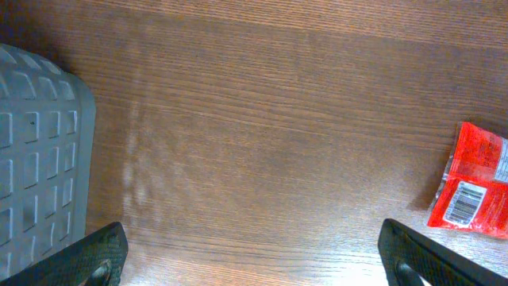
Depth-wise, along the approach, the barcode label seen at (470,194) lies in front of the fingers by 139 millimetres.
With the gripper as reference, the barcode label seen at (470,194) sits to the right.
